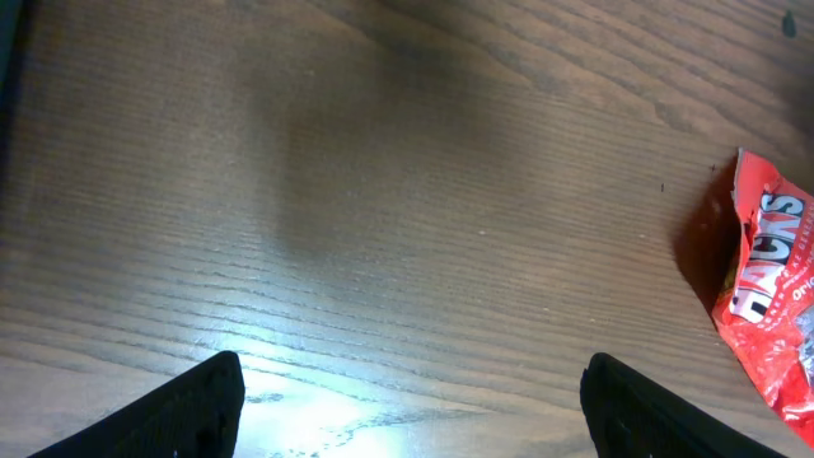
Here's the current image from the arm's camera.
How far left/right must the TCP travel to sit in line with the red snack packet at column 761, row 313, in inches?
right: 7.9 in

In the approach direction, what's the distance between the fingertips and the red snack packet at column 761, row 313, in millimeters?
approximately 118 mm

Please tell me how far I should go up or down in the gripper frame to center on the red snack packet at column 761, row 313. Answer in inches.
down: 2.9 in

